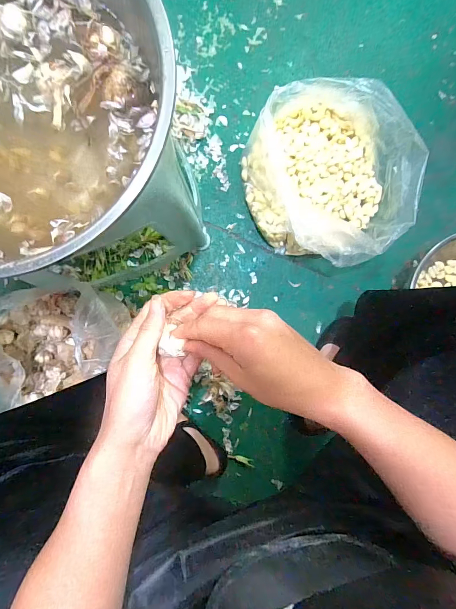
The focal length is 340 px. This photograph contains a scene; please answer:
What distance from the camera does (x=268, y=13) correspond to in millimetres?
639

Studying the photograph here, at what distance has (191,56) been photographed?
63.7cm

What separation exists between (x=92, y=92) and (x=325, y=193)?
441 mm

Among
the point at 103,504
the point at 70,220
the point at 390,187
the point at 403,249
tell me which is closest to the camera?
the point at 103,504

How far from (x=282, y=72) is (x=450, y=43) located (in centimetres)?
33.1

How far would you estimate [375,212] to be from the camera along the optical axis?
65.0cm

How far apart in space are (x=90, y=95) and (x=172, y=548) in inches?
16.94

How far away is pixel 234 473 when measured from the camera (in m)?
0.65

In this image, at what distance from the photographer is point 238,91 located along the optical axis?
647 mm

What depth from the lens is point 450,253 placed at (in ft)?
2.16

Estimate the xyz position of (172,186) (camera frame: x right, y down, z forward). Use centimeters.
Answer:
(-6.7, -14.2, 40.7)

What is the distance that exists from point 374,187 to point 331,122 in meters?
0.14

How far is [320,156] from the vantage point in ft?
2.02

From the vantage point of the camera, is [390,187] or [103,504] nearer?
[103,504]

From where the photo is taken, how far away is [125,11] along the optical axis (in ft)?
0.98

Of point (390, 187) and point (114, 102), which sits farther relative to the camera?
point (390, 187)

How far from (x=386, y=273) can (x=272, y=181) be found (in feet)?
0.96

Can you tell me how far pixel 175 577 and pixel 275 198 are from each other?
1.833 feet

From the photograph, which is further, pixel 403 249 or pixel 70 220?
pixel 403 249

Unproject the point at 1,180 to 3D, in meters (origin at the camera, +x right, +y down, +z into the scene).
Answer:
(-0.206, -0.113, 0.307)

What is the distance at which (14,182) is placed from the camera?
1.021 ft

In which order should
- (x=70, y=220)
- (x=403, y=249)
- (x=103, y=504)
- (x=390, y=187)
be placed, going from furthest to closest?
(x=403, y=249), (x=390, y=187), (x=70, y=220), (x=103, y=504)

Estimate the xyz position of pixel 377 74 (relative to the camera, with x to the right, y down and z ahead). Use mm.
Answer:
(289, -444, 652)
